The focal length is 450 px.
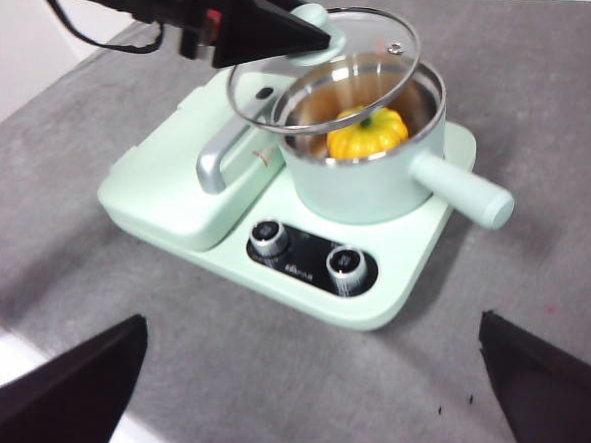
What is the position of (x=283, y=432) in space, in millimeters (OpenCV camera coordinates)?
(-10, 175, 376)

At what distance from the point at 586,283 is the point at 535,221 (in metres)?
0.077

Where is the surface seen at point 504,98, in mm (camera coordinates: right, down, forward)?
(264, -156, 562)

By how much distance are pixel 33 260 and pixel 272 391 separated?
37.6cm

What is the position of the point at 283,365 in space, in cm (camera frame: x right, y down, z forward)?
(-1.1, 13.2, 41.2)

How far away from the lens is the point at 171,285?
505 millimetres

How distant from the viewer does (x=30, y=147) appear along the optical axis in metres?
0.761

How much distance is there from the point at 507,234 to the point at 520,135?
147 millimetres

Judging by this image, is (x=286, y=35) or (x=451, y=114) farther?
(x=451, y=114)

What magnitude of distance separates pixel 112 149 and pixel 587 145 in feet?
2.094

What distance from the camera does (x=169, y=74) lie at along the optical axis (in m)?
0.809

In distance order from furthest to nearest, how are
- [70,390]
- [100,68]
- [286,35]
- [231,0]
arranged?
[100,68] > [286,35] > [231,0] > [70,390]

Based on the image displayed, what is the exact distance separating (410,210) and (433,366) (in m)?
0.139

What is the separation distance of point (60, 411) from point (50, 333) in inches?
18.80

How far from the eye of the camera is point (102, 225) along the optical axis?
23.42 inches

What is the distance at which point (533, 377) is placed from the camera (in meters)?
0.094

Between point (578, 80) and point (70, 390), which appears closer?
point (70, 390)

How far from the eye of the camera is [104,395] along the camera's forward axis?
0.104m

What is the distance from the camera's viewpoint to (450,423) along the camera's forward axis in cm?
34.7

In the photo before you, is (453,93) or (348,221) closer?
(348,221)

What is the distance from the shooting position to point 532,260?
1.366 ft

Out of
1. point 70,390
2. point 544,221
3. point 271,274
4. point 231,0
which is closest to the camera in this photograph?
point 70,390

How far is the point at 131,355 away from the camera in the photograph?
116 millimetres
